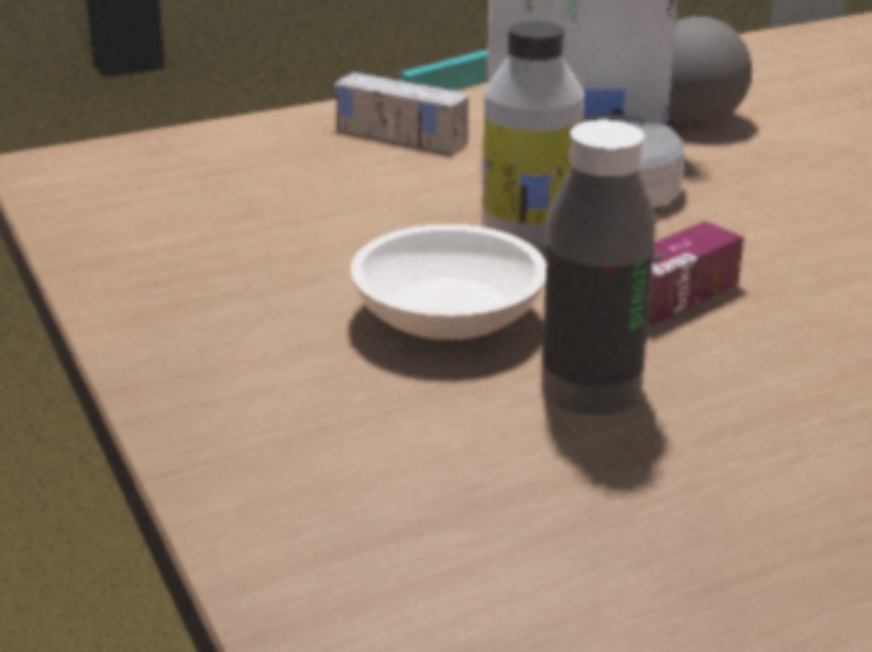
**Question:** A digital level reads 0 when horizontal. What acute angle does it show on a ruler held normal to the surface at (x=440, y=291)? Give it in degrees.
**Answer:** 89

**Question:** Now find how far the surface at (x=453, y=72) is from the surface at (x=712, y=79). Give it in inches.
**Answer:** 7.8

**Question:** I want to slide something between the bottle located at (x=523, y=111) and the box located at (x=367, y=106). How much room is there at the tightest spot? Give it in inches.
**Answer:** 3.6

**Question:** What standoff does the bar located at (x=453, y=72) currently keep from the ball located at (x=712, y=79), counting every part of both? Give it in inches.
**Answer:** 4.9

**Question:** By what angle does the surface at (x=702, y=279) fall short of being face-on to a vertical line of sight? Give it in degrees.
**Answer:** 90

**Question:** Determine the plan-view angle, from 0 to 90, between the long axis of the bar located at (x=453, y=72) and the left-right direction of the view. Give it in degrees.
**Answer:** 40

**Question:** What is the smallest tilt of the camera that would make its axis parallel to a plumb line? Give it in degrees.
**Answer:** 60

